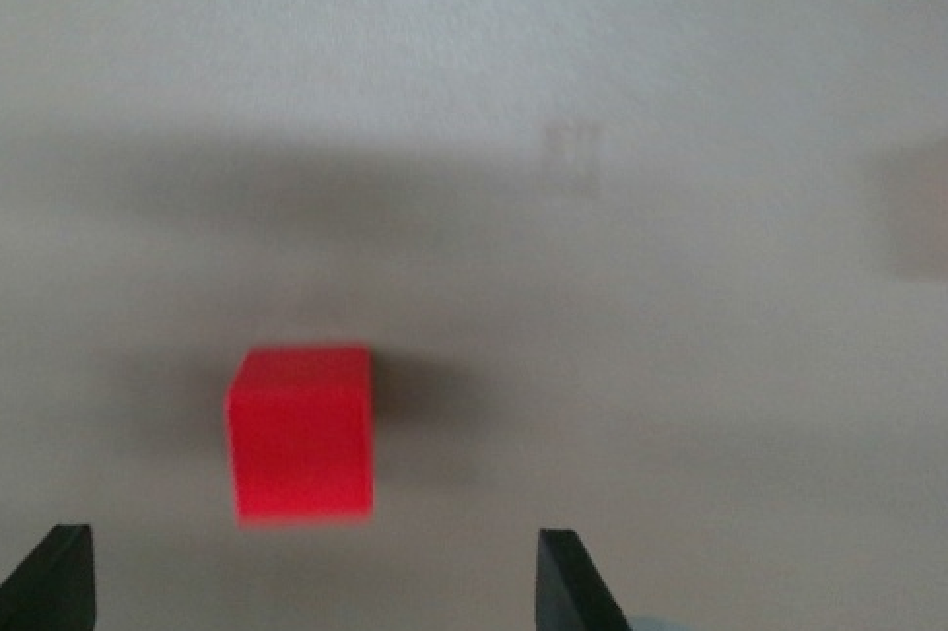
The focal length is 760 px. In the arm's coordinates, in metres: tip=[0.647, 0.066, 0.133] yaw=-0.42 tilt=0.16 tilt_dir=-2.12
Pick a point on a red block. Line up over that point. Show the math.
Red block: at (302, 398)
Going straight down, the gripper lands at: (339, 381)
Error right in the picture ≈ -0.011 m
Error up in the picture ≈ -0.004 m
Picture right, in the arm's axes = (cos(yaw), sin(yaw)) = (cos(-0.42), sin(-0.42)) = (0.913, -0.408)
Picture up, in the arm's axes = (-sin(yaw), cos(yaw)) = (0.408, 0.913)
Move = error right · picture right + error up · picture up = -0.011 · (0.913, -0.408) + (-0.004) · (0.408, 0.913) = (-0.012, 0.001) m
Goal = tip + move = (0.647, 0.066) + (-0.012, 0.001) = (0.635, 0.067) m
Distance to move = √((-0.012)² + 0.001²) = 0.012 m
Lined up before the move (within 0.02 m)? 0.012 < 0.02, so yes
